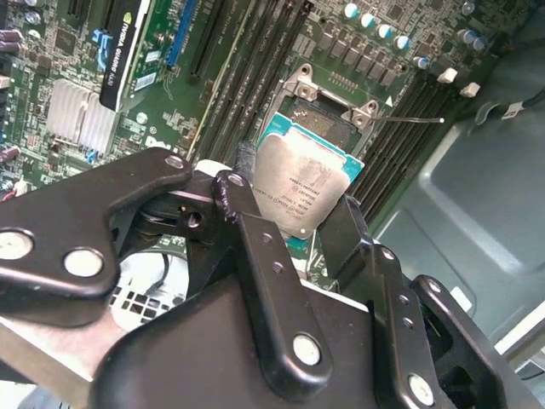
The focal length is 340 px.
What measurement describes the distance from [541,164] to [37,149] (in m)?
0.34

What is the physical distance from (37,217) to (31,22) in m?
0.23

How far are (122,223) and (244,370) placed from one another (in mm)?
47

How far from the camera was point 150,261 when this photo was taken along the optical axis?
1.070 feet

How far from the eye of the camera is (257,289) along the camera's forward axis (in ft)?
0.23

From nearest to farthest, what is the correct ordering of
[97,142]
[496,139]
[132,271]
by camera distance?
1. [496,139]
2. [97,142]
3. [132,271]

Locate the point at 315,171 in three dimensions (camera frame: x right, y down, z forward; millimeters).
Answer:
(18, -13, 137)

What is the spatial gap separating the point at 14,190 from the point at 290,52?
24.3 centimetres

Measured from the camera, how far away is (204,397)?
5.4 centimetres

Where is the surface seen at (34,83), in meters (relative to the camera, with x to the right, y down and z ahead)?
(-0.169, -0.085, 0.238)

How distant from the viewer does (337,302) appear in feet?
0.29

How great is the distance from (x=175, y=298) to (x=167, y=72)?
8.71 inches

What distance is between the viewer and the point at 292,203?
0.14 metres

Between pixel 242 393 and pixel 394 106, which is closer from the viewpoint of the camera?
pixel 242 393

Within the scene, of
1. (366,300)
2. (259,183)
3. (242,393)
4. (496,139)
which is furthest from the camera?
(496,139)

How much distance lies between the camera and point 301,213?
0.14 m

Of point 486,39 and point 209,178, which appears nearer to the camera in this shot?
point 209,178

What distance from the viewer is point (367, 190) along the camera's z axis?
281 millimetres

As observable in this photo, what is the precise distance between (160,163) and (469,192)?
0.667 feet

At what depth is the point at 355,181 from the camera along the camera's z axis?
272 mm

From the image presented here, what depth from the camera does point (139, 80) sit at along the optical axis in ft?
0.60

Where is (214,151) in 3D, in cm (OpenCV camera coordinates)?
(-4.4, -4.0, 26.0)

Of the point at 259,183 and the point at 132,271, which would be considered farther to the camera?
the point at 132,271
